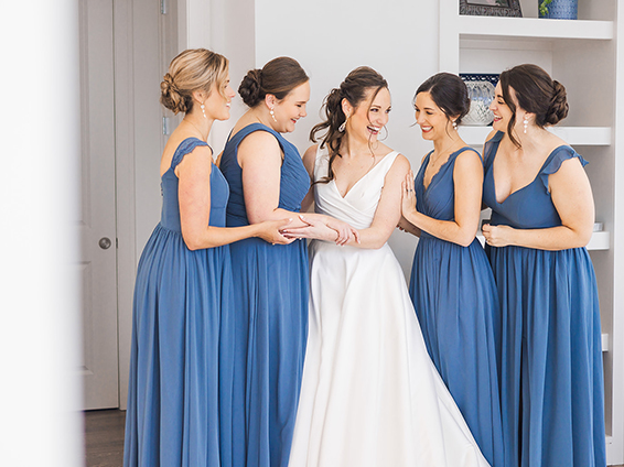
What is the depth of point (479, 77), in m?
3.221
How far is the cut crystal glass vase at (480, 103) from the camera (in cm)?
296.5
